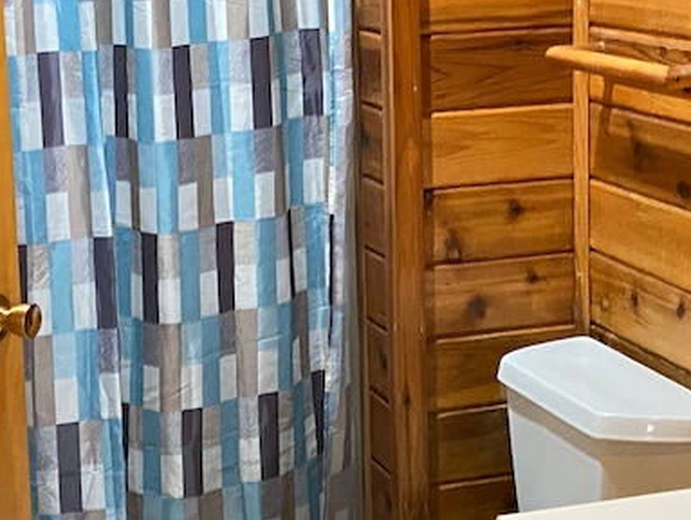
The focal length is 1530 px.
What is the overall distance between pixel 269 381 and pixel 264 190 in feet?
1.19

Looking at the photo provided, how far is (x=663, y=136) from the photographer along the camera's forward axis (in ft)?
7.91

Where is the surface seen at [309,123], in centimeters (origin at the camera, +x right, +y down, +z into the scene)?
(-7, -25, 284)

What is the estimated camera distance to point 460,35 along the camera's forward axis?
8.68 ft

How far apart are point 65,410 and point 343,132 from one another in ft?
2.32

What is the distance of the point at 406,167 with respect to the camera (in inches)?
105

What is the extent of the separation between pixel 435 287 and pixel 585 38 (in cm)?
51

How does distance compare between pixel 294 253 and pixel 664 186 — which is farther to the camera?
pixel 294 253

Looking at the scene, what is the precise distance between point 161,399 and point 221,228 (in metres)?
0.33

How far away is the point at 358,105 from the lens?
2837 millimetres

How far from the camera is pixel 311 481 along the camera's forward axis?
3007 millimetres

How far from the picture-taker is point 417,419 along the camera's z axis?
2770 millimetres

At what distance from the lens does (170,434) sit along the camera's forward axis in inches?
111

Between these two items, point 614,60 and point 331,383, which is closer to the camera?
point 614,60

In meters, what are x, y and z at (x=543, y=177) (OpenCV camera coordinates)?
(0.36, -0.15, 2.73)

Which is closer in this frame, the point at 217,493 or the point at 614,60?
the point at 614,60

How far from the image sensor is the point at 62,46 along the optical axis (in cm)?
263

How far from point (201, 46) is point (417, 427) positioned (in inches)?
30.8

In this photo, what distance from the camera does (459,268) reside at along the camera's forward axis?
108 inches

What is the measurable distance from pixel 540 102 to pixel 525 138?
70mm

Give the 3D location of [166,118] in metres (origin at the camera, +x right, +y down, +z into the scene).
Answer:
(-0.31, -0.25, 2.70)
